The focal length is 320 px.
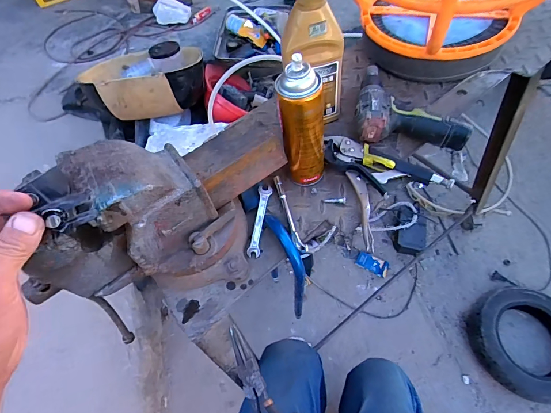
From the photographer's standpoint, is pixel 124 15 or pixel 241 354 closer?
pixel 241 354

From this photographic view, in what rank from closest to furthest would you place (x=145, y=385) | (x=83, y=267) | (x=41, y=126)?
(x=83, y=267)
(x=145, y=385)
(x=41, y=126)

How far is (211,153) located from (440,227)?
1020 millimetres

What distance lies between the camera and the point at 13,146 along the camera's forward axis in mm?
1062

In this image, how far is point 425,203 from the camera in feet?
4.016

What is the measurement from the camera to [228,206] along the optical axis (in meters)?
0.458

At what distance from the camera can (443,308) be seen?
1061 millimetres

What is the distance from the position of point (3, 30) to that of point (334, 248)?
1.593 m

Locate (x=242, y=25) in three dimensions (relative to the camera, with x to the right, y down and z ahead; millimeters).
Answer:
(-117, -642, 1142)

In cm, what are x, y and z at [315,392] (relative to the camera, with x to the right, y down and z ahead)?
(7.0, 32.5, 56.5)

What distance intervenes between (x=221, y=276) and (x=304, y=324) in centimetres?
70.5

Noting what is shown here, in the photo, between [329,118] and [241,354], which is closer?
[241,354]

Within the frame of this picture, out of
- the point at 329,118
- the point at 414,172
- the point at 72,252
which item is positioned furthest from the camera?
the point at 329,118

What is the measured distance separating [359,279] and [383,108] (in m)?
0.726

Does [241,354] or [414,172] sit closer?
[241,354]

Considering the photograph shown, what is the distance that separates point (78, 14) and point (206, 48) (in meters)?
0.598

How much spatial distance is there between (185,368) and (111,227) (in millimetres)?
847

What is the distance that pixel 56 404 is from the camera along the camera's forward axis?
949 mm

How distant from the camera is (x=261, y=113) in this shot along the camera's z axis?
2.017 ft

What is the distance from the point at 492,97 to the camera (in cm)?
123.6

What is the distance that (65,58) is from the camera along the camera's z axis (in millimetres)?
1201

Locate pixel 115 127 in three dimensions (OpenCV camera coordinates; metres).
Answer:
(-0.543, -0.269, 1.092)

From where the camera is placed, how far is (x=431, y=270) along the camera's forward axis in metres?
1.113
